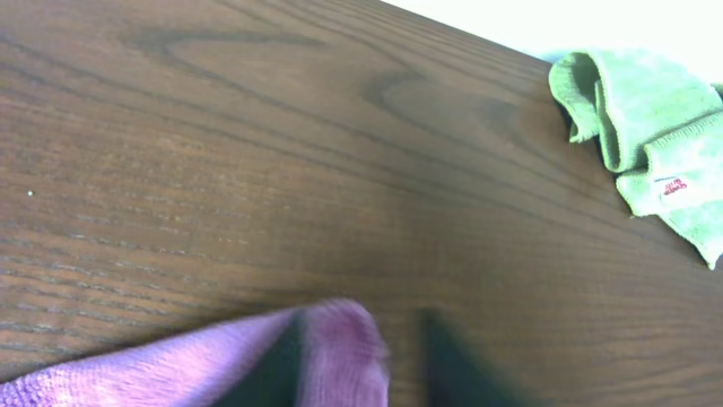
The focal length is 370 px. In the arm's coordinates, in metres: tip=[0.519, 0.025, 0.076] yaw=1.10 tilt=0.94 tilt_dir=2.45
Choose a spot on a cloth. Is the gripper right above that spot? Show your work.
Cloth: pixel (192, 369)
Spot straight below the gripper: (312, 356)
Error right in the picture ≈ -0.046 m
Error up in the picture ≈ -0.006 m
Picture right, in the arm's axes = (cos(yaw), sin(yaw)) = (cos(1.10), sin(1.10)) = (0.454, 0.891)
Picture up, in the arm's axes = (-sin(yaw), cos(yaw)) = (-0.891, 0.454)
Move = error right · picture right + error up · picture up = -0.046 · (0.454, 0.891) + (-0.006) · (-0.891, 0.454) = (-0.016, -0.044) m
Target = tip + move = (0.519, 0.025) + (-0.016, -0.044) = (0.503, -0.019) m
Distance to move = √((-0.016)² + (-0.044)²) = 0.047 m
Lined up (within 0.02 m)? 0.047 ≥ 0.02, so no
